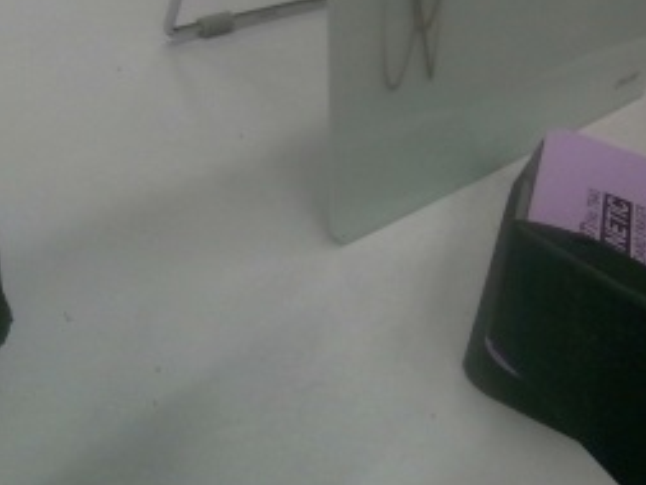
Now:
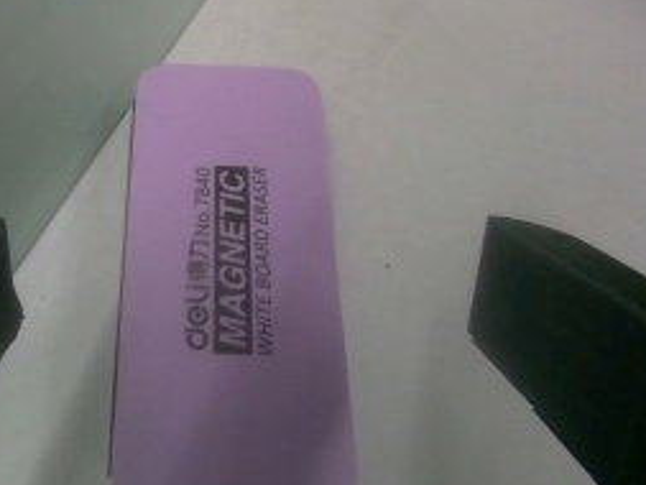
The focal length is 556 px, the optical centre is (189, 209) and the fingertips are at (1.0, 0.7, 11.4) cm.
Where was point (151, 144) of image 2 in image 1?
[555, 166]
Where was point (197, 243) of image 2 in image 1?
[587, 225]
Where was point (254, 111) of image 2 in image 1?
[640, 177]
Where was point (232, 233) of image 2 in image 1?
[615, 230]
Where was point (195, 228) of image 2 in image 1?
[585, 217]
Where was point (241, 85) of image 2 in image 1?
[631, 162]
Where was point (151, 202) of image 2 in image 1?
[552, 192]
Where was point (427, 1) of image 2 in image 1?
out of view
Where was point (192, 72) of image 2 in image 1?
[596, 144]
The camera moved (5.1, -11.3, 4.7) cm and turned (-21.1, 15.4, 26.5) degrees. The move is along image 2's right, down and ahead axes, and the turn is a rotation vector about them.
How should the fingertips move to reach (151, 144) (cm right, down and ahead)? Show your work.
Same point in image 1: (555, 166)
Lens distortion: small
With the camera's turn undone = (555, 166) rotated by (21.1, -15.4, -26.5) degrees = (306, -167)
Parallax in y = -167 - 144 = -311 px
Pixels from centre = -167 - 209 = -376 px
Depth = (focal length * move down - pixels from centre * move ahead) / parallax = (556 * (-11.3) - (-376) * 4.7) / (-311) = (-6282.8 - (-1767.2)) / (-311) = -4515.6 / (-311) = 14.5 cm
Right of the camera = (x - centre x) * depth / focal length = (151 - 189) * 14.5 / 556 = -1.0 cm
Down from the camera = (y - centre y) * depth / focal length = (144 - 209) * 14.5 / 556 = -1.7 cm
Offset = (right, down, depth) - fingertips = (-1.0, -1.7, 14.5) - (1.0, 0.7, 11.4) = (-2.0, -2.4, 3.1) cm
If I closed now, would that point be between the fingertips? no
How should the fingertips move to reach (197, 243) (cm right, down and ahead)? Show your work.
Same point in image 1: (587, 225)
Lens distortion: small
With the camera's turn undone = (587, 225) rotated by (21.1, -15.4, -26.5) degrees = (348, -115)
Parallax in y = -115 - 243 = -358 px
Pixels from centre = -115 - 209 = -324 px
Depth = (focal length * move down - pixels from centre * move ahead) / parallax = (556 * (-11.3) - (-324) * 4.7) / (-358) = (-6282.8 - (-1522.8)) / (-358) = -4760 / (-358) = 13.3 cm
Right of the camera = (x - centre x) * depth / focal length = (197 - 189) * 13.3 / 556 = 0.2 cm
Down from the camera = (y - centre y) * depth / focal length = (243 - 209) * 13.3 / 556 = 0.8 cm
Offset = (right, down, depth) - fingertips = (0.2, 0.8, 13.3) - (1.0, 0.7, 11.4) = (-0.8, 0.1, 1.9) cm
If I closed now, would that point be between the fingertips? no
